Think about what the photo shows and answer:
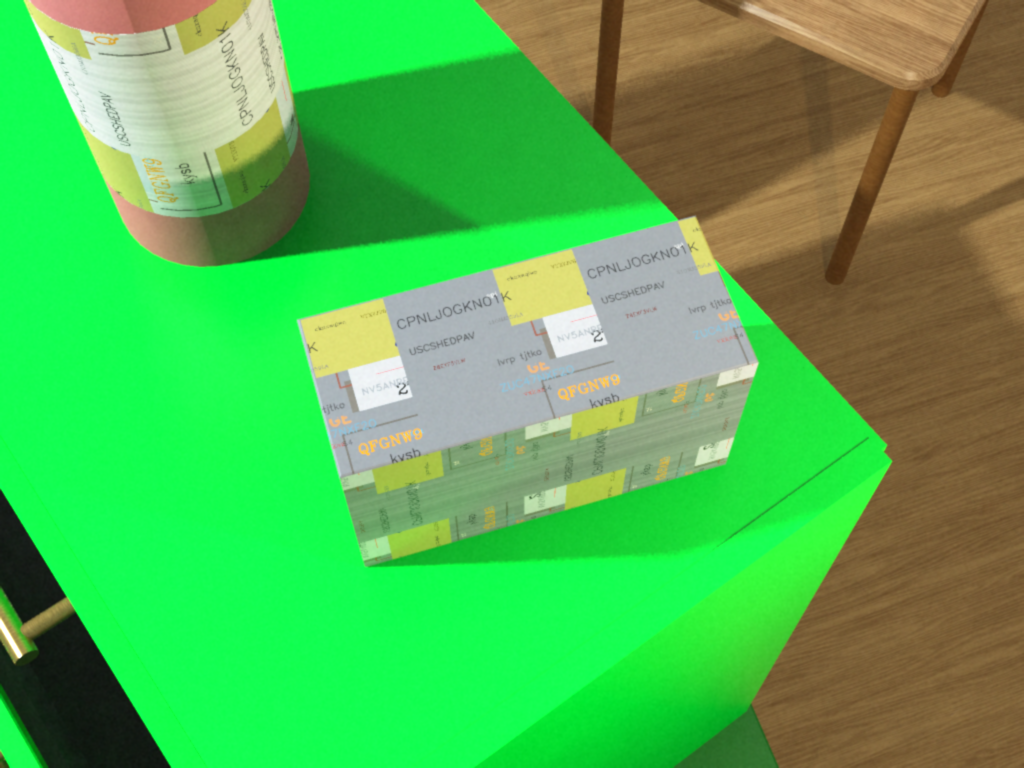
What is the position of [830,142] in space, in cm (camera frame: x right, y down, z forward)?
(47.3, -35.8, 212.2)

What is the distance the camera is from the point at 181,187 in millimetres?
582

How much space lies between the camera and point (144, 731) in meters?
0.746

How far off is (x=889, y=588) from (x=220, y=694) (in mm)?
1399

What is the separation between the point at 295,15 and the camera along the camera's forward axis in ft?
2.302

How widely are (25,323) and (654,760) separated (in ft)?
1.505

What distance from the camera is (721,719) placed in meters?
0.917

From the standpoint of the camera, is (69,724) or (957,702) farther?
(957,702)

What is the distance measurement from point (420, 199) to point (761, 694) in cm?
124.2

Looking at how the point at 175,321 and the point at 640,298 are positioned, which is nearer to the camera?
the point at 640,298

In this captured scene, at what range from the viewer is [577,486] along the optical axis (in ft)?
1.852

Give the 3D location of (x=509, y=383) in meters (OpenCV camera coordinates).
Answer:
(-0.001, 0.000, 0.507)

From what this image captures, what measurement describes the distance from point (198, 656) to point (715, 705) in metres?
0.385

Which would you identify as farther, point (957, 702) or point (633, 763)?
point (957, 702)

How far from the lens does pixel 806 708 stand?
5.720ft

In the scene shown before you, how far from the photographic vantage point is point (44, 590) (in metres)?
0.781

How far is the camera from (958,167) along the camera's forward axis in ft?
6.894
